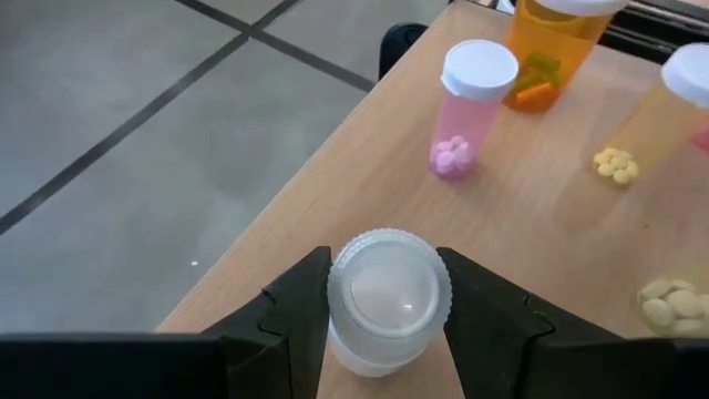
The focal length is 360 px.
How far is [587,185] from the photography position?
0.567 feet

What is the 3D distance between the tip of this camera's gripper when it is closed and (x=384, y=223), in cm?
5.7

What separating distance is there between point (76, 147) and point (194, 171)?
545 millimetres

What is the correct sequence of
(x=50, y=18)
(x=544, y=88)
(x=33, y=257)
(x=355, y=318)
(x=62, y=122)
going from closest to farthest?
1. (x=355, y=318)
2. (x=544, y=88)
3. (x=33, y=257)
4. (x=62, y=122)
5. (x=50, y=18)

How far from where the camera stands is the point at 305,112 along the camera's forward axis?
1554mm

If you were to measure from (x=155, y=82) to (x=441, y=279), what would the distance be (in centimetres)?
195.1

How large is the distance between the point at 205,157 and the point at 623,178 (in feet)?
4.86

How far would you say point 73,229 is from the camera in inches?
51.00

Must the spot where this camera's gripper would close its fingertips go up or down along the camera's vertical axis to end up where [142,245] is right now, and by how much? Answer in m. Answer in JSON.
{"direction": "down", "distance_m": 0.133}

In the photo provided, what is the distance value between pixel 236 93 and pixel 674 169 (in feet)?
5.51

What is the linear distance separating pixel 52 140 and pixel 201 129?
2.076 feet

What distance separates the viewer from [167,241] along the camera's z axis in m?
1.26

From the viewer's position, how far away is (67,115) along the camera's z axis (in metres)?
1.58

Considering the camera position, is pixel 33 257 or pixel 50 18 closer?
pixel 33 257

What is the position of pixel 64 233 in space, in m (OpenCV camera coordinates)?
(-1.060, 0.112, 1.289)

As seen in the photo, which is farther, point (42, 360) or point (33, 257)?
point (33, 257)

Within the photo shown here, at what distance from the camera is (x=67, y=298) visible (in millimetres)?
1169

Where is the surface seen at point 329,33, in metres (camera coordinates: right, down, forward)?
(-0.140, -0.864, 1.833)

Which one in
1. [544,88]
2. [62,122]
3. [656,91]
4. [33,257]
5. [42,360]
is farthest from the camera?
[62,122]

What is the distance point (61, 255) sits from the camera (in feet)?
4.09

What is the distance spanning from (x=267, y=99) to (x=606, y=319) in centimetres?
162.8

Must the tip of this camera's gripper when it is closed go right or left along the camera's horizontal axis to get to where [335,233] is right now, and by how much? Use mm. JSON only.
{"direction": "left", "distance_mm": 20}

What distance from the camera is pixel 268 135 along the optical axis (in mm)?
1493

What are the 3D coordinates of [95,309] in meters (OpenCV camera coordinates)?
(-0.843, 0.347, 1.147)

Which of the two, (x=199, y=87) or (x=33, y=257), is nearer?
(x=33, y=257)

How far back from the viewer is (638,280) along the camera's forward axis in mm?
148

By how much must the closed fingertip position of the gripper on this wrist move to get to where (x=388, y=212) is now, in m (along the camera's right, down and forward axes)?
(0.005, -0.014, 0.060)
